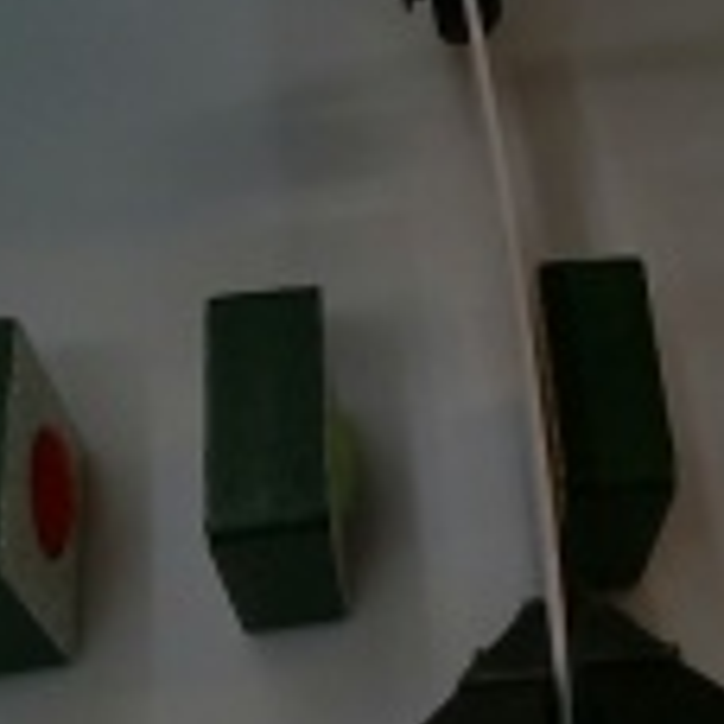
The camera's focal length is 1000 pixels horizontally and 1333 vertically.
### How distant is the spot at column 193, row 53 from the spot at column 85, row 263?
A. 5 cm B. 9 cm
A. 5 cm

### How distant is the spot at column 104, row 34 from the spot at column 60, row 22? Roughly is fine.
1 cm

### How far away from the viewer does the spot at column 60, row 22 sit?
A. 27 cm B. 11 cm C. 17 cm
A. 27 cm

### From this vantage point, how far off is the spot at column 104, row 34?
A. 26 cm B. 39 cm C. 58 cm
A. 26 cm

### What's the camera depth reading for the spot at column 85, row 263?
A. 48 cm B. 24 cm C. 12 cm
B. 24 cm

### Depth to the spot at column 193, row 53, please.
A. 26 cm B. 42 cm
A. 26 cm

